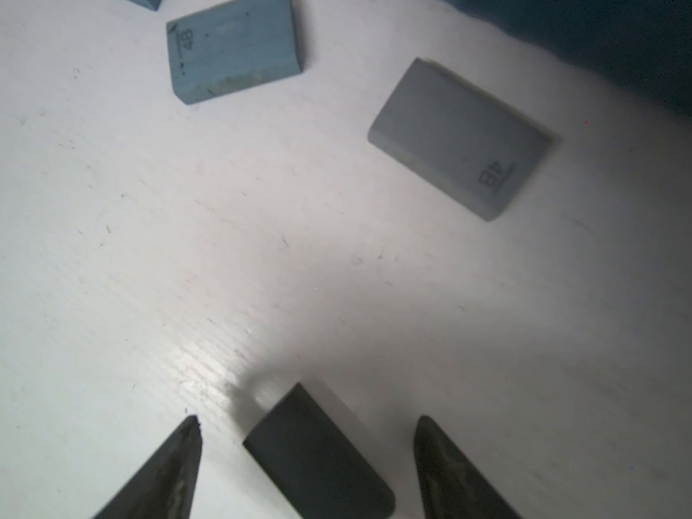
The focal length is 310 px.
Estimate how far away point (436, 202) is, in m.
0.095
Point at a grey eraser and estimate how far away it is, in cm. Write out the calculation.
Pixel: (463, 141)
Edges: (392, 93), (524, 182)
Span in pixels = √((524 - 392)² + (182 - 93)²) = 159 px
Physical span ≈ 4.3 cm
Depth = focal length × physical span / span in pixels = 310 × 4.3 / 159 = 8.4 cm
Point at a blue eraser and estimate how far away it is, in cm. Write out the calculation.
Pixel: (233, 48)
Edges: (169, 63), (295, 27)
Span in pixels = √((295 - 169)² + (63 - 27)²) = 131 px
Physical span ≈ 4.3 cm
Depth = focal length × physical span / span in pixels = 310 × 4.3 / 131 = 10.2 cm
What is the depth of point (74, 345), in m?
0.120
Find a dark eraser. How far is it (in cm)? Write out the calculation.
Pixel: (342, 498)
Edges: (287, 498), (351, 443)
Span in pixels = √((351 - 287)² + (498 - 443)²) = 84 px
Physical span ≈ 2.6 cm
Depth = focal length × physical span / span in pixels = 310 × 2.6 / 84 = 9.6 cm
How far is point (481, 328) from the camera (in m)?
0.093
